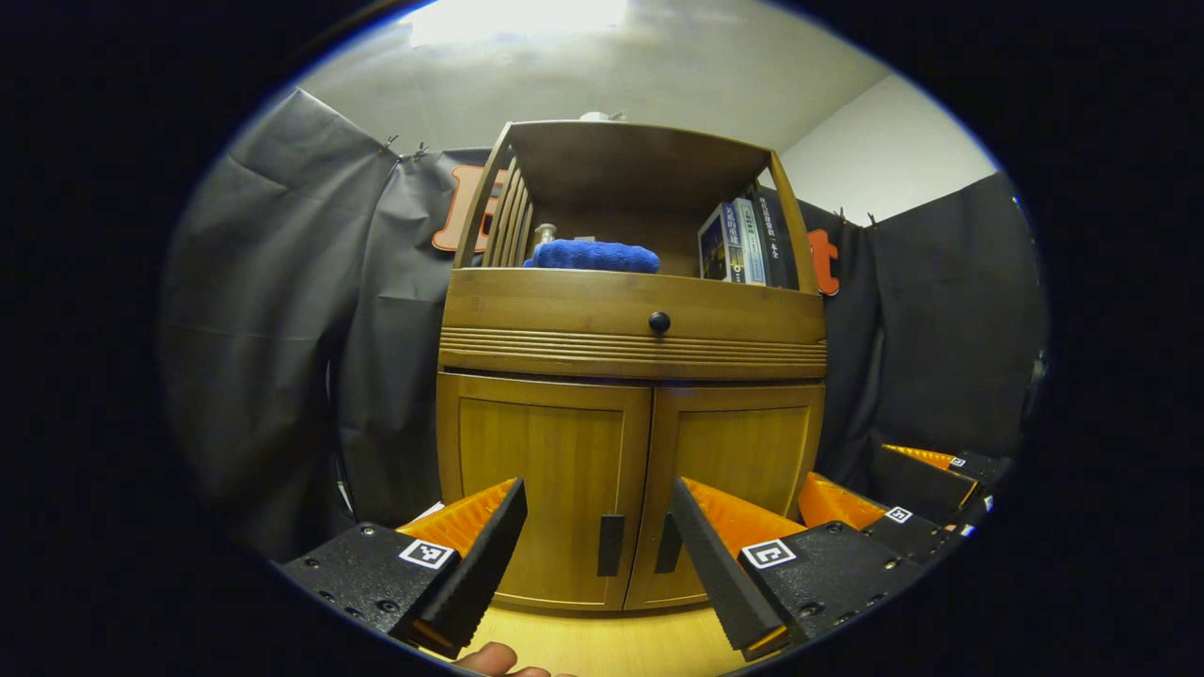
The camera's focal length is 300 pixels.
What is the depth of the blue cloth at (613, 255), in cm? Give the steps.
True size ≈ 17.6 cm
Edge pixels: (534, 252), (659, 258)
Size in pixels = √((659 - 534)² + (258 - 252)²) = 125 px
Depth = focal length × true size / size in pixels = 300 × 17.6 / 125 = 42.2 cm
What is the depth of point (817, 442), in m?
0.335
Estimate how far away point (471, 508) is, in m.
0.105
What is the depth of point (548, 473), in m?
0.332
